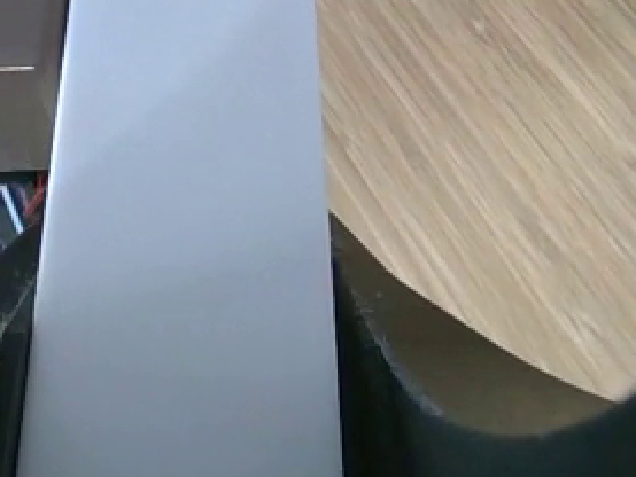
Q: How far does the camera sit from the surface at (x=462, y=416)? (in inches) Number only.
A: 2.6
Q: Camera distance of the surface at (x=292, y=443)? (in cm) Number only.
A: 8.6
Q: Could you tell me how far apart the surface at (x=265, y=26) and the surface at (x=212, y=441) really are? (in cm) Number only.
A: 4.8
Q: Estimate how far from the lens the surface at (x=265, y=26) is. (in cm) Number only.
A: 10.4
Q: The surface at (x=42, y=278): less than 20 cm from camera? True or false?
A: true
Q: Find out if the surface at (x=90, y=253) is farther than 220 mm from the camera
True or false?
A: false
